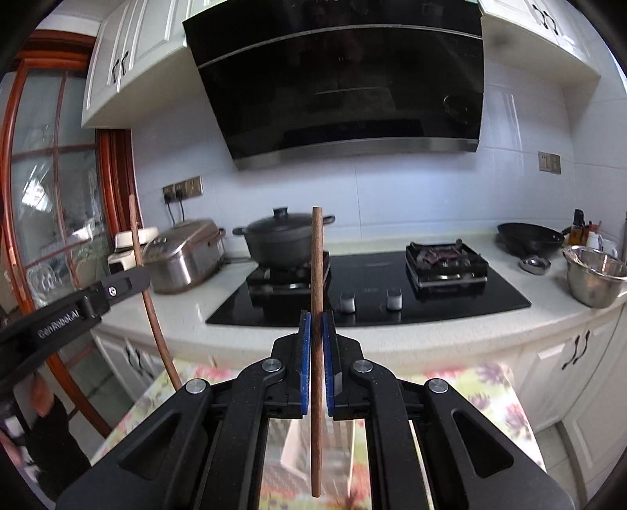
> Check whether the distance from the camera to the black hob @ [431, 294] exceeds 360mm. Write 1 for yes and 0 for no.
1
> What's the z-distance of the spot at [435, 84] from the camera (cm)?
The depth is 52.5cm.
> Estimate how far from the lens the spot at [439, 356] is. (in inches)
Roughly 14.8in.
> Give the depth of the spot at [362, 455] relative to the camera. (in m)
Somewhere near 0.279m.
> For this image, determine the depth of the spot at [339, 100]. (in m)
Depth: 0.620m.
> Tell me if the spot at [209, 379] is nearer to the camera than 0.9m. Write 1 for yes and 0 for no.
1
